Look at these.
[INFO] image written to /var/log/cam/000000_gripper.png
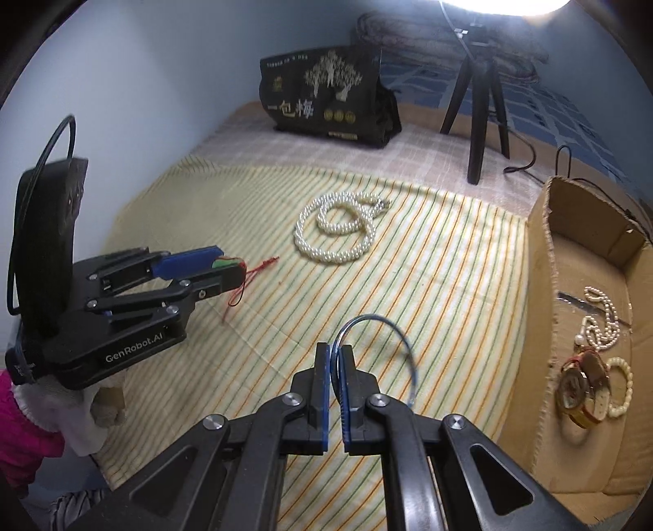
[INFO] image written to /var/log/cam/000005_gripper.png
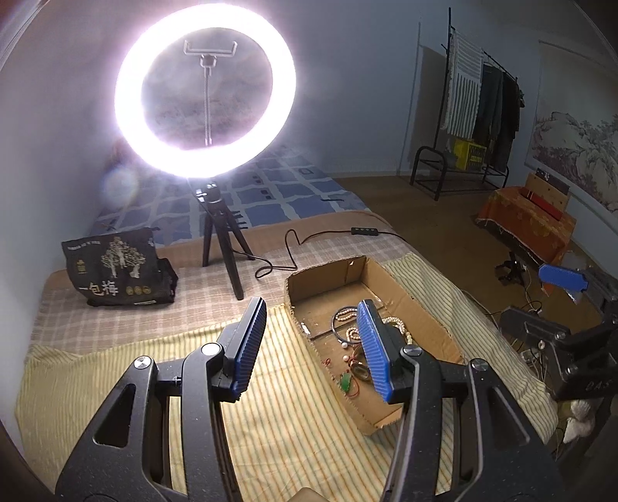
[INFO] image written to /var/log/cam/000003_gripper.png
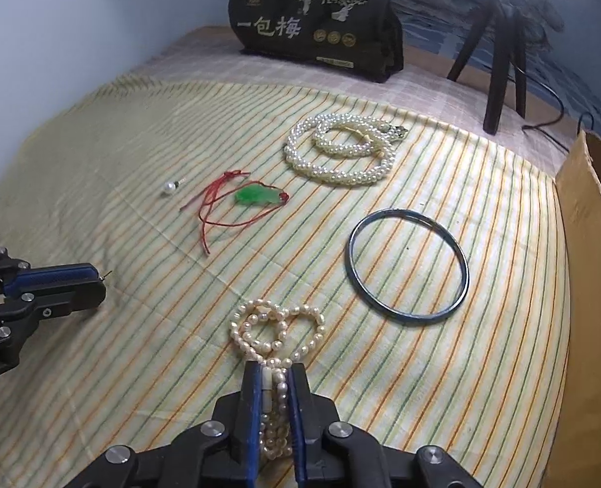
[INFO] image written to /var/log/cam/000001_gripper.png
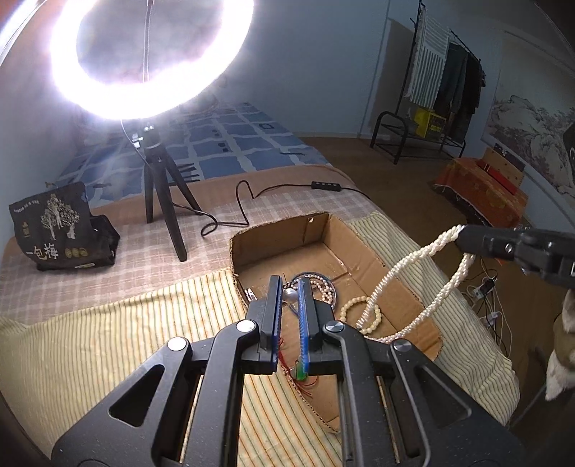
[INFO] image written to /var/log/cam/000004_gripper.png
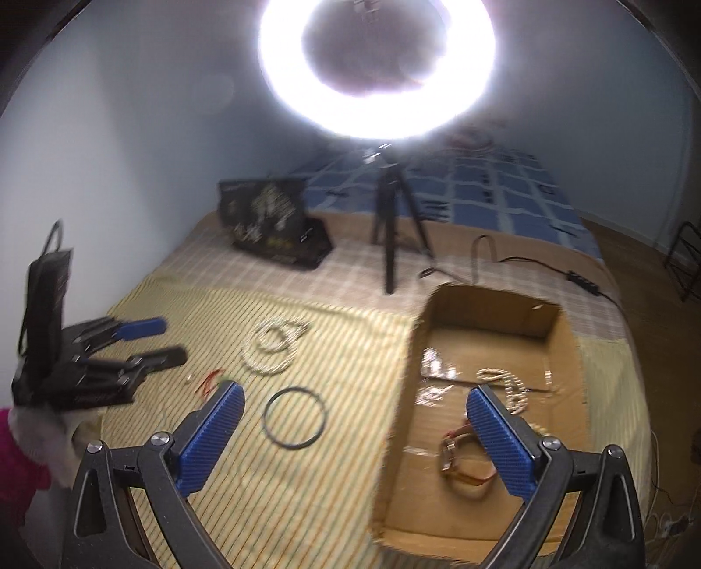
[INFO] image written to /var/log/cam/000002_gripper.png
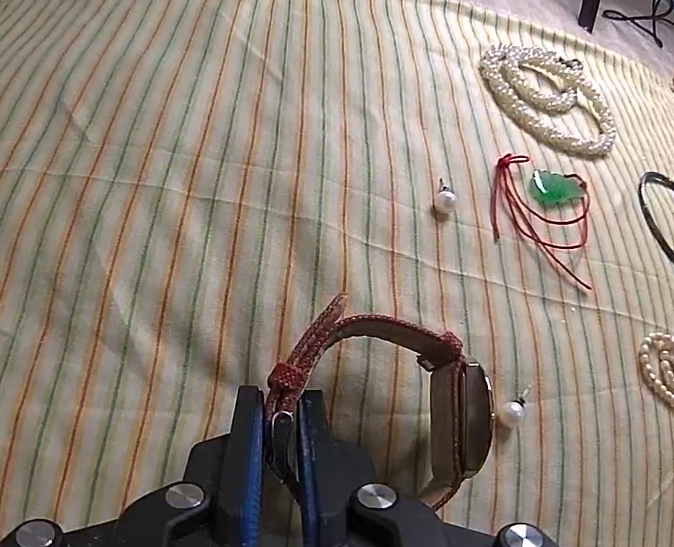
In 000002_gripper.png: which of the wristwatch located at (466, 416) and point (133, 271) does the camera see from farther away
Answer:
Point (133, 271).
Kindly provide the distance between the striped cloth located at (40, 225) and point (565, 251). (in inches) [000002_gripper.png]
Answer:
8.0 inches.
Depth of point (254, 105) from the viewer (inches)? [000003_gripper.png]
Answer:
10.5 inches.
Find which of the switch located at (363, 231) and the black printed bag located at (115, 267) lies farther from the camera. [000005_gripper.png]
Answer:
The switch.
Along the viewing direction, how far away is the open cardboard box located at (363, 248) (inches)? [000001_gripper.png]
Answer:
11.7 inches.
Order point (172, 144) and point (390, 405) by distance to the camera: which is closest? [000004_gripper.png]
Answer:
Point (390, 405).
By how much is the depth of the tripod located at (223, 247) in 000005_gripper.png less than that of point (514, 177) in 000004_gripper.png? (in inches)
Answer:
14.3 inches.
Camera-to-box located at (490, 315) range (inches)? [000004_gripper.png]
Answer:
11.5 inches.
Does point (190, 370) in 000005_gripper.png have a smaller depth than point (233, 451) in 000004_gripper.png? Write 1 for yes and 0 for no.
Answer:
1
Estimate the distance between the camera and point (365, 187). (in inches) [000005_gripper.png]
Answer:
71.8 inches.
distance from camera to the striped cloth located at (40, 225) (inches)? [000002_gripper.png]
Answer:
5.5 inches.
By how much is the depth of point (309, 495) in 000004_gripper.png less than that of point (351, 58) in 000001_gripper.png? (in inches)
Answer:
47.6 inches.
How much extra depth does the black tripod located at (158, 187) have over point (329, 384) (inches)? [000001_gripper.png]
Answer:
2.9 inches.
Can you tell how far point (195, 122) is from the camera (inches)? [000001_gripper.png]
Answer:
34.7 inches.
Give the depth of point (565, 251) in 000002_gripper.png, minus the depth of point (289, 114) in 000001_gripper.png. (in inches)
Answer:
-56.0 inches.
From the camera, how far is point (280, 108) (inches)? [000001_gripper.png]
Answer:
60.8 inches.
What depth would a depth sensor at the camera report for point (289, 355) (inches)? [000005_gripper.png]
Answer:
12.7 inches.
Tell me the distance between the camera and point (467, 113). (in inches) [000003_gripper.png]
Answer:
10.6 inches.
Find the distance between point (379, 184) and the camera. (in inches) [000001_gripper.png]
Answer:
52.6 inches.
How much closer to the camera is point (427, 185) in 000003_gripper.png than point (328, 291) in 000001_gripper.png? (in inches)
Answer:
4.1 inches.
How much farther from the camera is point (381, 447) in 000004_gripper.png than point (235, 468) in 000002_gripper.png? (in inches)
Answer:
6.0 inches.
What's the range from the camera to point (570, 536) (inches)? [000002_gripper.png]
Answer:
5.3 inches.
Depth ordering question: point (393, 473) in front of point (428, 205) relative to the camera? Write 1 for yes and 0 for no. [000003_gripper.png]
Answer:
1
